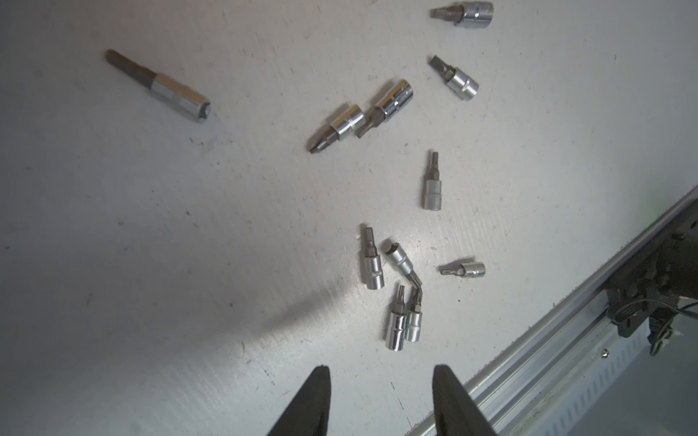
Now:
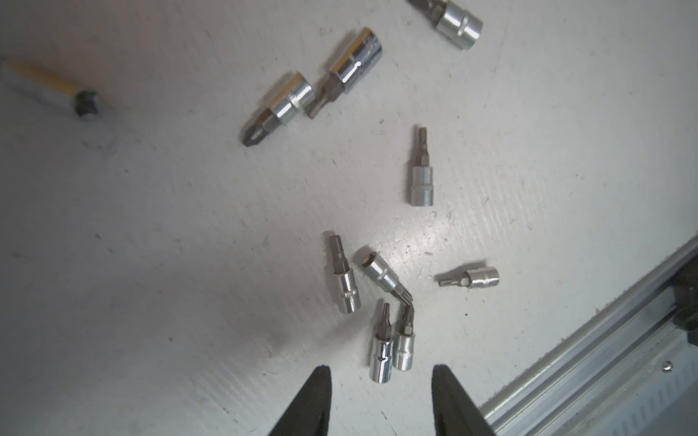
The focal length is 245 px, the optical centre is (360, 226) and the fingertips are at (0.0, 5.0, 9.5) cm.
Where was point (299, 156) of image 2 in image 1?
[346, 164]
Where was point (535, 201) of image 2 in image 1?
[510, 214]
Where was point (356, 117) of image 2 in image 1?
[388, 140]
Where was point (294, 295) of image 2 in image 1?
[332, 274]
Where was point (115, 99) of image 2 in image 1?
[219, 109]
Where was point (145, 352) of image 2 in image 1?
[208, 315]
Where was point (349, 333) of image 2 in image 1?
[371, 309]
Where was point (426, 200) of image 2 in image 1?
[436, 205]
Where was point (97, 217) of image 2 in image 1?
[190, 197]
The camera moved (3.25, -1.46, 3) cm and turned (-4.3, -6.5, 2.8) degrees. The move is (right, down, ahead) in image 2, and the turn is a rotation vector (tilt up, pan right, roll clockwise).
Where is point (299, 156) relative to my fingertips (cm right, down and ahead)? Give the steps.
Match in image 1: (346, 164)
Lens distortion: small
With the camera's turn undone = (346, 164) rotated by (4.3, 6.5, -2.8) degrees = (370, 144)
Shift in x = 370 - 299 = 71 px
Pixels from centre = 370 - 360 = 10 px
Depth = (focal length · move right - pixels from centre · move ahead) / shift = (245 · 3.25 - 10 · 3) / 71 = (796.25 - 30) / 71 = 766.25 / 71 = 10.8 cm
Right of the camera ≈ -2.7 cm
Down from the camera ≈ -2.9 cm
From the fingertips = (right, down, depth) - fingertips = (-2.7, -2.9, 10.8) - (0.0, 5.0, 9.5) = (-2.7, -7.9, 1.3) cm
Between the fingers? no
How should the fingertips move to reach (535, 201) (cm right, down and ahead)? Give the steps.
Match in image 1: (510, 214)
Lens distortion: small
With the camera's turn undone = (510, 214) rotated by (4.3, 6.5, -2.8) degrees = (551, 185)
Shift in x = 551 - 535 = 16 px
Pixels from centre = 551 - 360 = 191 px
Depth = (focal length · move right - pixels from centre · move ahead) / shift = (245 · 3.25 - 191 · 3) / 16 = (796.25 - 573) / 16 = 223.25 / 16 = 14.0 cm
Right of the camera = (x - centre x) · depth / focal length = (535 - 360) · 14.0 / 245 = 10.0 cm
Down from the camera = (y - centre y) · depth / focal length = (201 - 226) · 14.0 / 245 = -1.4 cm
From the fingertips = (right, down, depth) - fingertips = (10.0, -1.4, 14.0) - (0.0, 5.0, 9.5) = (10.0, -6.4, 4.5) cm
Between the fingers? no
